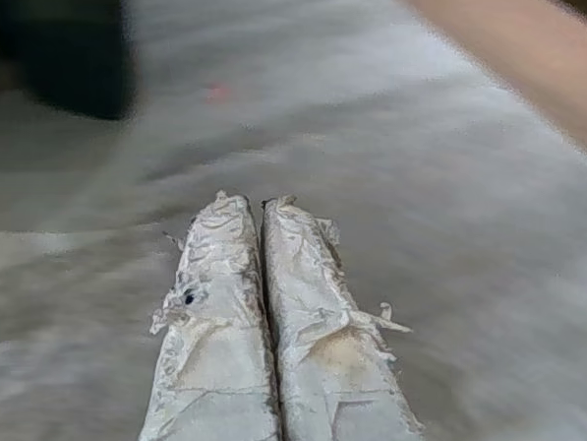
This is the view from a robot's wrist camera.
Which is further off, pixel 577,56 or pixel 475,194? Reply in plain English.
Answer: Pixel 577,56 is farther.
If you stretched a string from pixel 107,123 straight to pixel 455,13, how long would it be? Reply in plain English.
Answer: I'd say 0.8 meters.
Camera distance of pixel 455,13? Reply in plain English.
Answer: Close to 1.5 meters.
How far would I have to move to get from pixel 577,56 to pixel 475,194 in a straight line? Reply in plain English.
Answer: Roughly 0.5 meters in a straight line.
Camera distance of pixel 107,123? Reply in plain English.
Answer: It's about 1.2 meters away.
